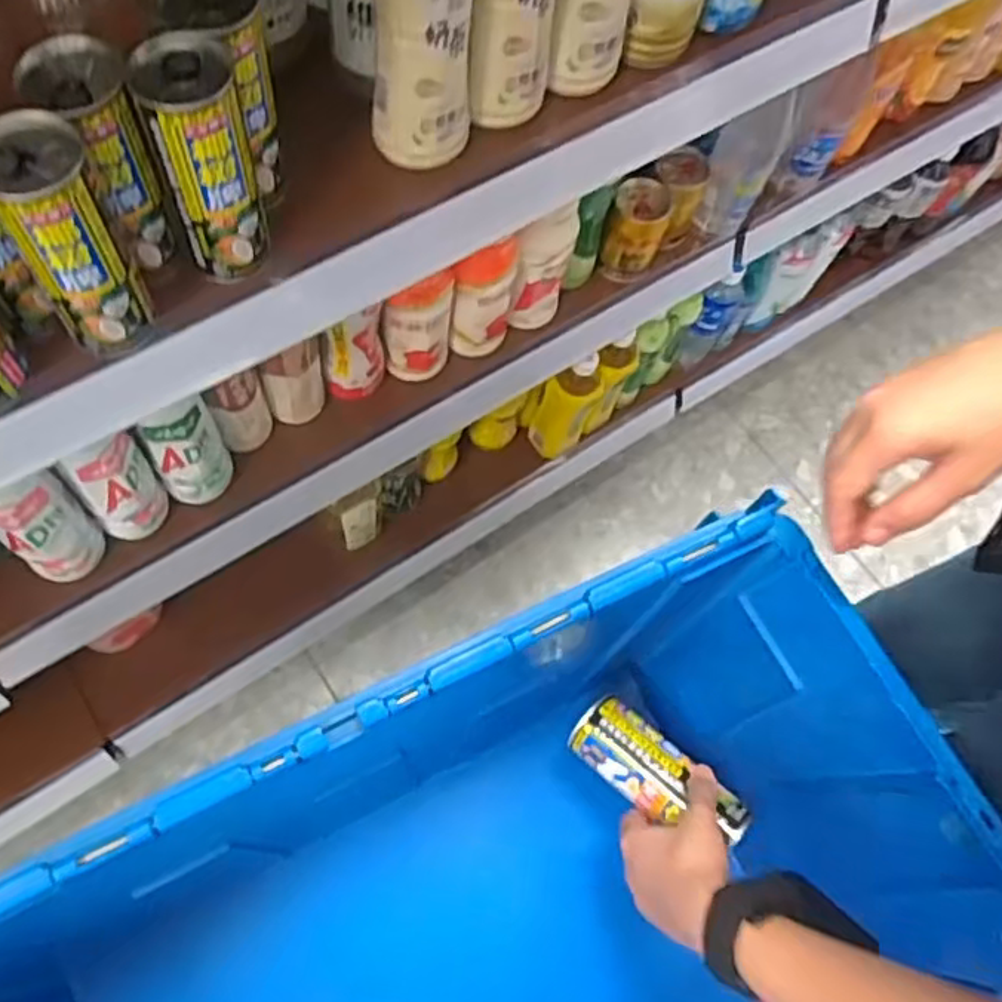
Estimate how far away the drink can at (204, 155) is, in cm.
47.0
